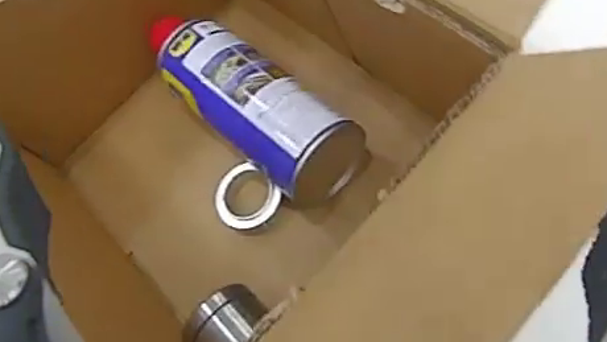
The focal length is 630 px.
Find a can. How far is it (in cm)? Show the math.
Location: (301, 144)
Edges: (221, 134), (282, 70)
Apparent span = √((282 − 221)² + (134 − 70)²) = 88 px
Physical span ≈ 5.9 cm
Depth = focal length × physical span / apparent span = 630 × 5.9 / 88 = 42.2 cm
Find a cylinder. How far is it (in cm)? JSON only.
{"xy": [224, 324], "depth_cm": 37.0}
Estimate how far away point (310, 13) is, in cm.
47.3
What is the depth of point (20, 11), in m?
0.430
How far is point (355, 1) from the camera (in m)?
0.378
